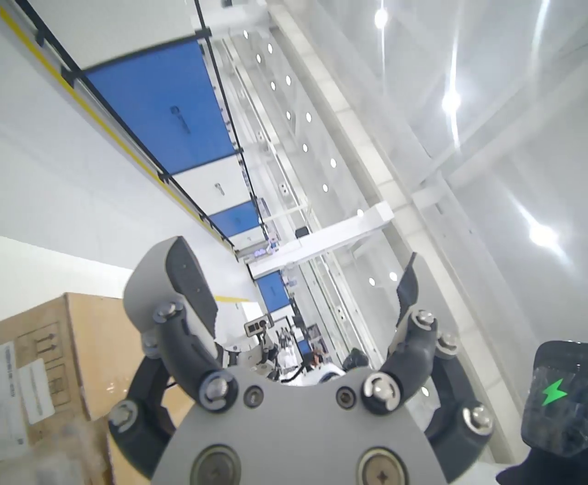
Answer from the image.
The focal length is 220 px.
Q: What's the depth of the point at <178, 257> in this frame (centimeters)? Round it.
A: 9 centimeters
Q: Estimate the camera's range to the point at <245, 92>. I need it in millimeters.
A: 6932 millimeters
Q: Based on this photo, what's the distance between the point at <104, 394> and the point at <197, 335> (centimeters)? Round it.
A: 20 centimeters
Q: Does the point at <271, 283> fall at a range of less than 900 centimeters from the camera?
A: yes
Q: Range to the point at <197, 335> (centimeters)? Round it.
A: 8 centimeters
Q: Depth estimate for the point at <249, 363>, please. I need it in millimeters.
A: 429 millimeters
